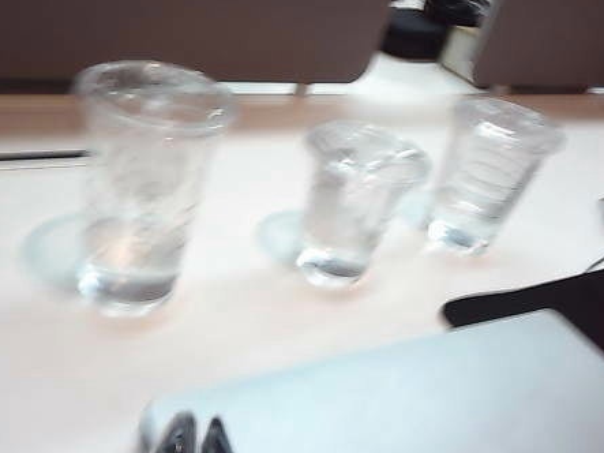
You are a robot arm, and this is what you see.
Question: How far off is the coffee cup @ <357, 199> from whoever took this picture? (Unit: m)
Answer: 0.451

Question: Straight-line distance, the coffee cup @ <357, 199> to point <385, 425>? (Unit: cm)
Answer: 15.8

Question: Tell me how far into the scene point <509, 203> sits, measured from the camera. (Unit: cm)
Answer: 56.9

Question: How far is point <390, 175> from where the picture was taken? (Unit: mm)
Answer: 452

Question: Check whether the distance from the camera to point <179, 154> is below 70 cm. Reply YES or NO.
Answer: YES

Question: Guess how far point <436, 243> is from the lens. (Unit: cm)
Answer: 60.0

